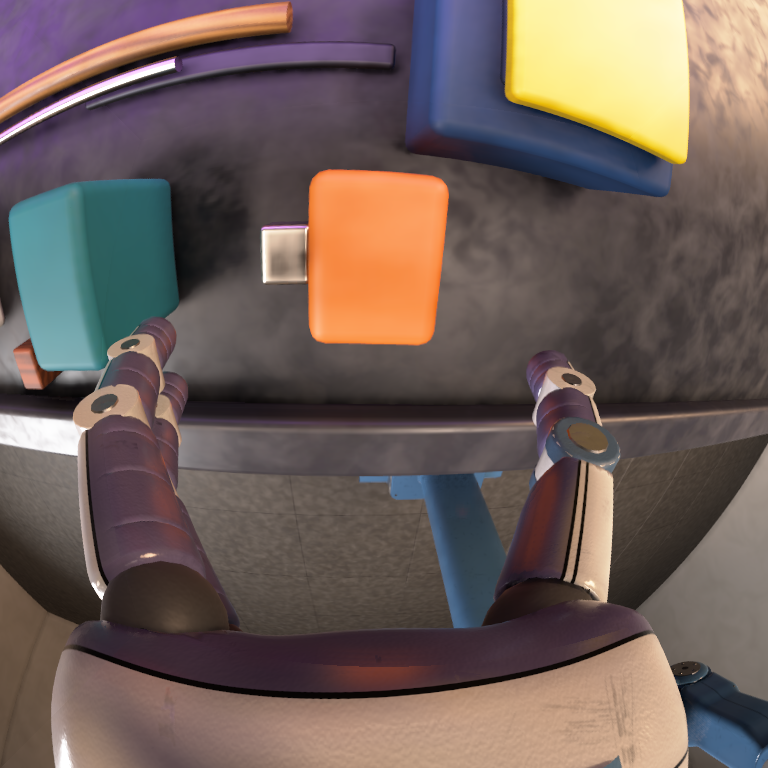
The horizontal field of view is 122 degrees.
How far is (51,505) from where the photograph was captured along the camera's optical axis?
1.530m

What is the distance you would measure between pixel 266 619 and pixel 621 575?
3109mm

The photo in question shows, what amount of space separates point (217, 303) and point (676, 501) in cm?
309.0

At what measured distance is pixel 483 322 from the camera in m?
0.271

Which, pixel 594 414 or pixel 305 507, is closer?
pixel 594 414

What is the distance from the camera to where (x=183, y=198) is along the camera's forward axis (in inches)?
8.00

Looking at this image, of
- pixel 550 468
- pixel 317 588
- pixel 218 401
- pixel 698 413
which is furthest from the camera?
pixel 317 588

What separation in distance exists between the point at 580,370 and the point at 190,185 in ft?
1.170

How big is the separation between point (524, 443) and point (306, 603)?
93.48 inches

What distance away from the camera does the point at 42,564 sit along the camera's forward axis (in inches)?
76.16

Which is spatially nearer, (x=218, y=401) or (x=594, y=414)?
(x=594, y=414)

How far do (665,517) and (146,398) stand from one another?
3220 millimetres

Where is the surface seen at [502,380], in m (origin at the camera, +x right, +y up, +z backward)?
(0.102, 0.003, -0.299)

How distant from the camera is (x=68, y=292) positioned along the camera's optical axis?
12.4 cm

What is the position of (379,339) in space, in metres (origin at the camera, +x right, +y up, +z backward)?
(-0.002, 0.020, -0.165)

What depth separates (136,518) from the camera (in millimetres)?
42

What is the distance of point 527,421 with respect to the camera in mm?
285

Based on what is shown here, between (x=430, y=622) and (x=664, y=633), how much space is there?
10.942ft

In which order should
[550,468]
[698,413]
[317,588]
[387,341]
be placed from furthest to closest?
[317,588], [698,413], [387,341], [550,468]

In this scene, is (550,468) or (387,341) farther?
(387,341)

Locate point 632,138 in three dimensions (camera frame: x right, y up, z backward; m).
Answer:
(0.118, 0.117, -0.114)

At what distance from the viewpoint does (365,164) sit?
20.7 cm

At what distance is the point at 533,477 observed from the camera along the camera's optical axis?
0.300 ft
